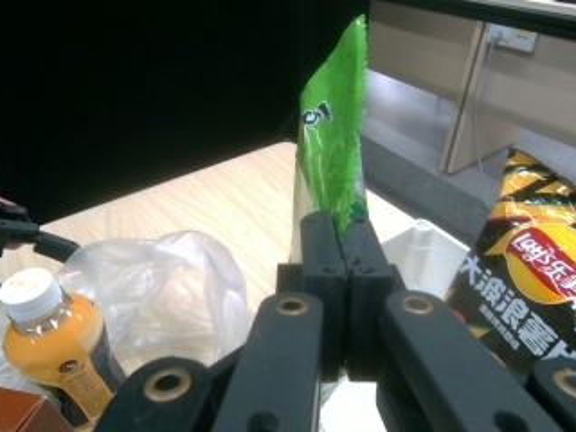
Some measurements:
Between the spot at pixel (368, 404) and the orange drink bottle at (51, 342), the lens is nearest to the orange drink bottle at (51, 342).
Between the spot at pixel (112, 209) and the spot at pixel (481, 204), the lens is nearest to the spot at pixel (112, 209).
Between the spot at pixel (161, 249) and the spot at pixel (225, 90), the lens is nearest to the spot at pixel (161, 249).
